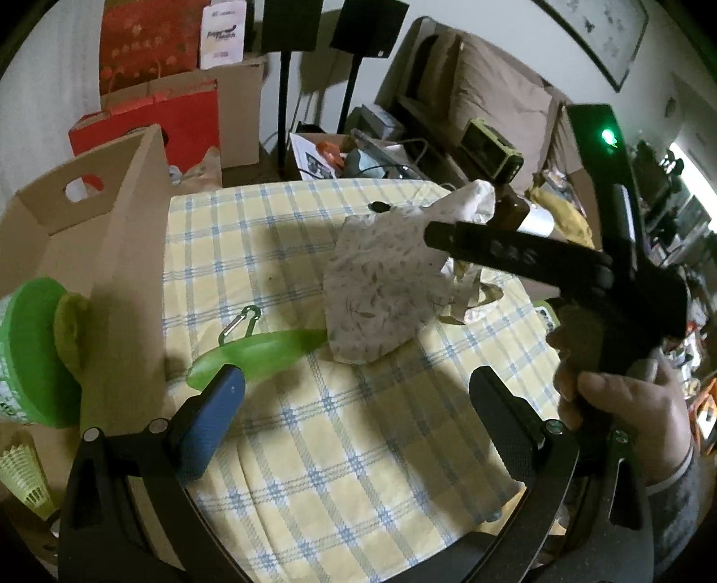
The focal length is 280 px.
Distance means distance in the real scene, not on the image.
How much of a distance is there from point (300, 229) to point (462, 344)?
0.213 meters

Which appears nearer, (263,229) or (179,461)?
(179,461)

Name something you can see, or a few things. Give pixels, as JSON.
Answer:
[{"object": "yellow-and-blue checked tablecloth", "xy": [313, 471]}, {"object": "carabiner clip", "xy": [238, 319]}]

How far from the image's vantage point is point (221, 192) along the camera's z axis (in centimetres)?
31.1

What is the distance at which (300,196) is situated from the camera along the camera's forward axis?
327mm

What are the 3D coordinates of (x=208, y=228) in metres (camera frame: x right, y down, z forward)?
(-0.165, -0.077, 0.275)

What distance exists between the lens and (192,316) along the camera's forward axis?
0.715 feet

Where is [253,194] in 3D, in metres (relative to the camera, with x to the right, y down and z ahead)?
(-0.126, -0.129, 0.316)

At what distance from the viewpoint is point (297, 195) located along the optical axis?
0.327 m

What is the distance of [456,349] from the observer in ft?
0.807

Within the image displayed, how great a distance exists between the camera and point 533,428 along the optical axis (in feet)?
0.205

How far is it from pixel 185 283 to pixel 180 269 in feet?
0.062

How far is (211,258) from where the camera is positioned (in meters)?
0.257

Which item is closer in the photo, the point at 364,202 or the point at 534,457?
the point at 534,457

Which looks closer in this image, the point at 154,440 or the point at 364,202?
the point at 154,440

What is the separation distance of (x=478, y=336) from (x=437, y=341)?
0.052m

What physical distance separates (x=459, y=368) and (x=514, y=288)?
15.3 cm

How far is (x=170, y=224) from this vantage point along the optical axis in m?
0.260
